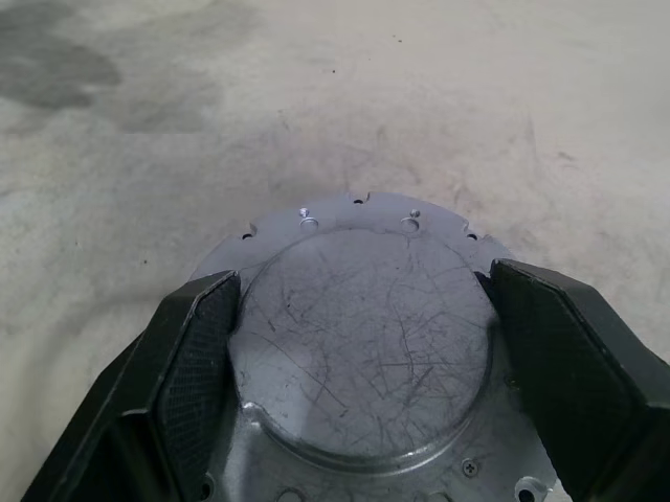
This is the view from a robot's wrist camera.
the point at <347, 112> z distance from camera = 18.5 centimeters
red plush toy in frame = NO
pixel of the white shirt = Not in view
